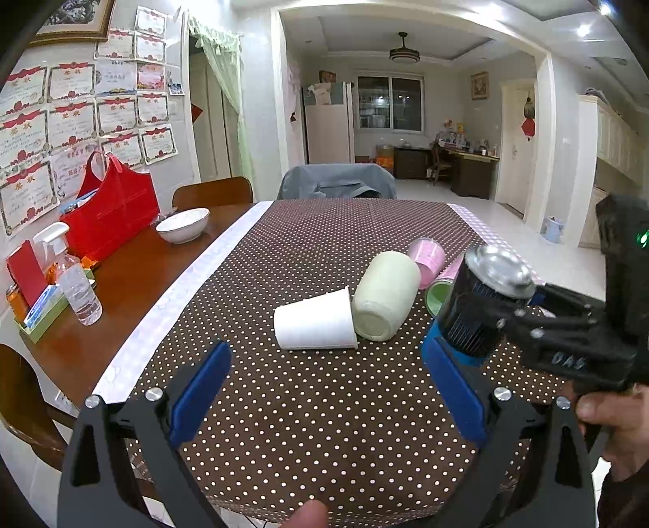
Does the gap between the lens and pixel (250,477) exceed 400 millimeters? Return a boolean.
False
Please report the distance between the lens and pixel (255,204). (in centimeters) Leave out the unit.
83.1
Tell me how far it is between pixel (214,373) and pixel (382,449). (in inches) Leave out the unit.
7.0
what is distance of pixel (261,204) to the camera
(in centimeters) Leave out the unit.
83.3
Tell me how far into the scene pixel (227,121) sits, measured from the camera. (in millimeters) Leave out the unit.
1944
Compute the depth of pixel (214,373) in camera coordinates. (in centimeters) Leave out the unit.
9.0
